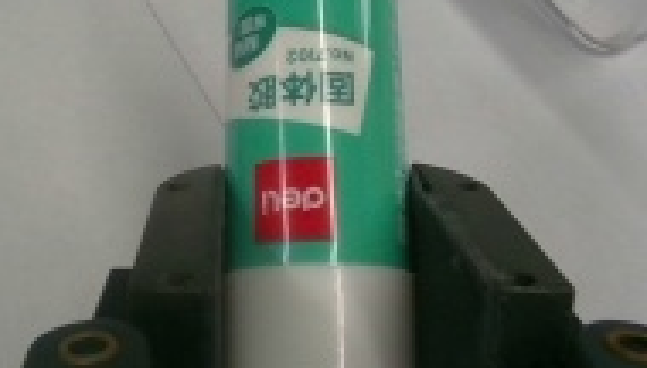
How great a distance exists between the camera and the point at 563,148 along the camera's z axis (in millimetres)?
191

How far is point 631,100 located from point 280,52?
5.68 inches

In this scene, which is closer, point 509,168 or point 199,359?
point 199,359

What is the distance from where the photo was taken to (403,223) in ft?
0.272

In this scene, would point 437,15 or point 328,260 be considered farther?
point 437,15

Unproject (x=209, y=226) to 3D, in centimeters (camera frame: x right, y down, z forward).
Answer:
(-1.2, 0.5, 7.8)

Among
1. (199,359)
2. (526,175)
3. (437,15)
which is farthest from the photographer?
(437,15)

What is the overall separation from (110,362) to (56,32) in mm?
165

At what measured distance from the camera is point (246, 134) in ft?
0.267

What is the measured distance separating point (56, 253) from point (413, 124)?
0.095m

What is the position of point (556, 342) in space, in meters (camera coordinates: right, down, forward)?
(0.021, 0.015, 0.070)

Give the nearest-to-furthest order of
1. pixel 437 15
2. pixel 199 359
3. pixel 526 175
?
pixel 199 359 < pixel 526 175 < pixel 437 15

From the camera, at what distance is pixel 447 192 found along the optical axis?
8.5 cm

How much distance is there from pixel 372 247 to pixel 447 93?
126 millimetres

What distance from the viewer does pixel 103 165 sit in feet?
0.610

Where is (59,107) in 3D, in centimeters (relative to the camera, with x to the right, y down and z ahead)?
(-7.1, -2.1, 19.4)

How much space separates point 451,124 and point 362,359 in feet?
0.414

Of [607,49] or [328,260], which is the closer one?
[328,260]

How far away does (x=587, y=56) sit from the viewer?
0.670ft

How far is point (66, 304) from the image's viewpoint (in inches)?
6.67

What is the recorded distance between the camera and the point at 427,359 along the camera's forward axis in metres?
0.080

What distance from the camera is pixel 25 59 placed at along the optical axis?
0.657 feet
